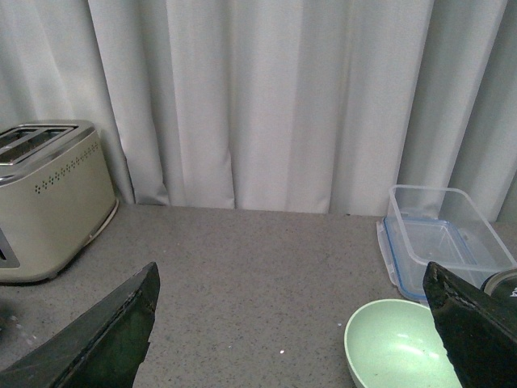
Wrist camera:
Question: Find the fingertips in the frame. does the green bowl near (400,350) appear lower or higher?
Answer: lower

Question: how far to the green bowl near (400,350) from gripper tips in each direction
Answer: 6.2in to the right; 10.8in down; 6.3in forward

